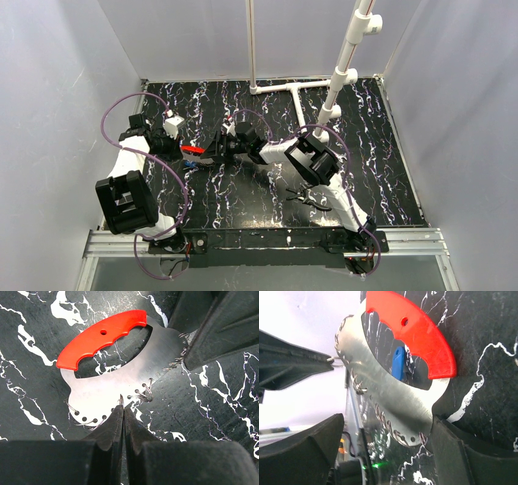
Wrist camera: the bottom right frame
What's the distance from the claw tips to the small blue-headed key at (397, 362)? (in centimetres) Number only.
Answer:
8.0
